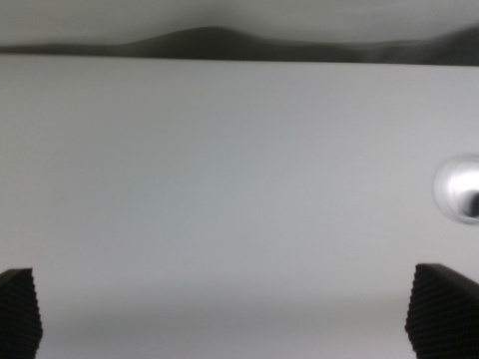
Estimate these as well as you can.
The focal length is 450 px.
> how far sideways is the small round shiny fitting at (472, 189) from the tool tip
Right: 0.204 m
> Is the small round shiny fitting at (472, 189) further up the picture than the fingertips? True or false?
True
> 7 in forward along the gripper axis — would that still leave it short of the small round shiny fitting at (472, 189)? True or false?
True
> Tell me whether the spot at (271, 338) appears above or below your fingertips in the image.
Below
